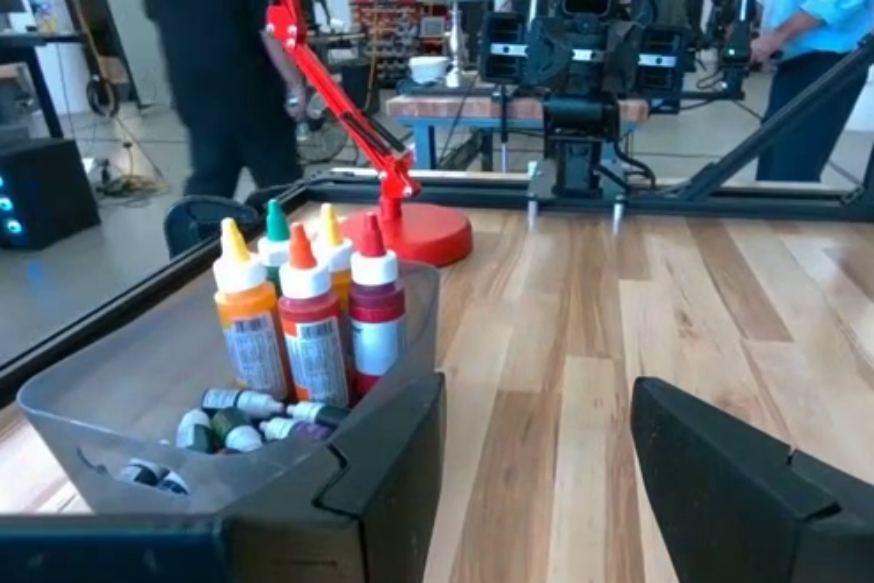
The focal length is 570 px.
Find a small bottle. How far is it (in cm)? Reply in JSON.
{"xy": [244, 290], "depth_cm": 34.0}
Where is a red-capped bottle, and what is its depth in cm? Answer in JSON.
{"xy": [308, 306], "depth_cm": 33.6}
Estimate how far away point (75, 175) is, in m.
3.08
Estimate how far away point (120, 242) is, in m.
2.96
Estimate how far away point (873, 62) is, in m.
0.64
